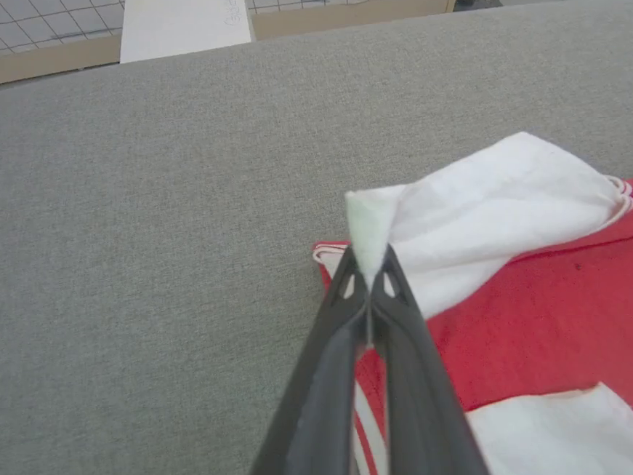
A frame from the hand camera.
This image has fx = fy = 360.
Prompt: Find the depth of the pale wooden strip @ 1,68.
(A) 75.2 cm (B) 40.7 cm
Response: A

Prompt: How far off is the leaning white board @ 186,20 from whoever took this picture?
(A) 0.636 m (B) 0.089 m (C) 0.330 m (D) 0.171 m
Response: A

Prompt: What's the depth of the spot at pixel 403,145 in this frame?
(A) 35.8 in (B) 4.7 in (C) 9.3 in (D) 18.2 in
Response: C

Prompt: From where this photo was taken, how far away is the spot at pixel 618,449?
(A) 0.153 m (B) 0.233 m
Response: A

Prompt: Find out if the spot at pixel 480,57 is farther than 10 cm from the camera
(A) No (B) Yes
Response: B

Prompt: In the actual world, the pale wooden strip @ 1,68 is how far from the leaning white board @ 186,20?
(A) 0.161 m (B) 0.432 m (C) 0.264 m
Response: B

